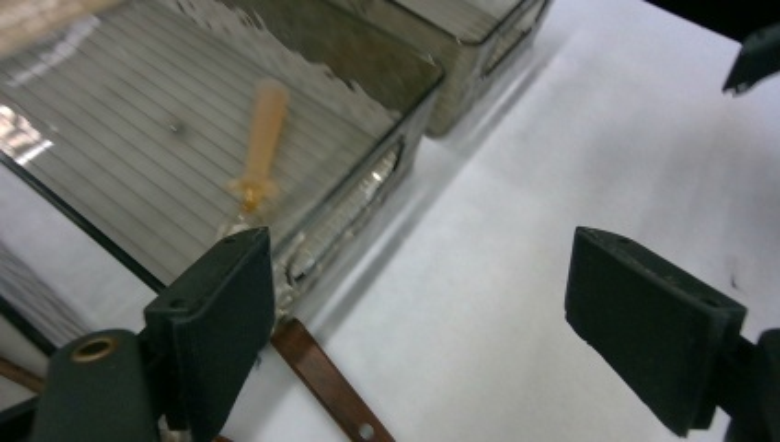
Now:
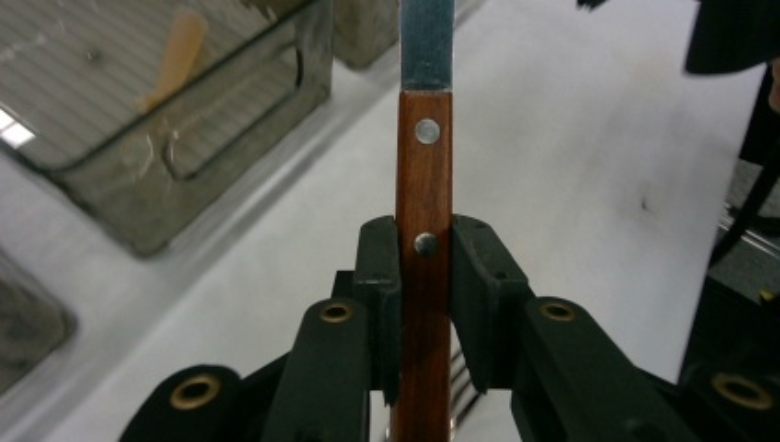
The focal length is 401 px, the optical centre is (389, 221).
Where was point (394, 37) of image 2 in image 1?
[469, 104]
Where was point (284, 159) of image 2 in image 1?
[372, 239]
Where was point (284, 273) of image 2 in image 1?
[384, 367]
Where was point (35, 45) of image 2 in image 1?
[123, 118]
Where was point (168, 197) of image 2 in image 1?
[280, 301]
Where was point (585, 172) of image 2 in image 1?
[671, 246]
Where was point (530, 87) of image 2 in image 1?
[607, 152]
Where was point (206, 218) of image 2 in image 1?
[303, 306]
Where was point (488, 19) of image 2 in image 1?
[557, 77]
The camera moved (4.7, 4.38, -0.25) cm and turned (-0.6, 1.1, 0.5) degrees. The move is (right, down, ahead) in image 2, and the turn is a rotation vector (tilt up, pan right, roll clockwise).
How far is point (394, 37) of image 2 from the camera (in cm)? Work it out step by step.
Same point in image 1: (469, 104)
Lens distortion: small
With the camera's turn undone = (469, 104) rotated by (0.6, -1.1, -0.5) degrees = (460, 99)
Disparity in x = 460 − 394 = 66 px
Pixels from centre = 460 − 389 = 71 px
Depth = (focal length × move right − pixels from centre × move ahead) ÷ disparity = (401 × 4.7 − 71 × (-0.25)) ÷ 66 = (1884.7 − (-17.75)) ÷ 66 = 1902.45 ÷ 66 = 28.8 cm
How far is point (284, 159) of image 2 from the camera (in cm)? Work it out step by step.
Same point in image 1: (372, 239)
Lens distortion: small
With the camera's turn undone = (372, 239) rotated by (0.6, -1.1, -0.5) degrees = (364, 235)
Disparity in x = 364 − 284 = 80 px
Pixels from centre = 364 − 389 = -25 px
Depth = (focal length × move right − pixels from centre × move ahead) ÷ disparity = (401 × 4.7 − (-25) × (-0.25)) ÷ 80 = (1884.7 − 6.25) ÷ 80 = 1878.45 ÷ 80 = 23.5 cm
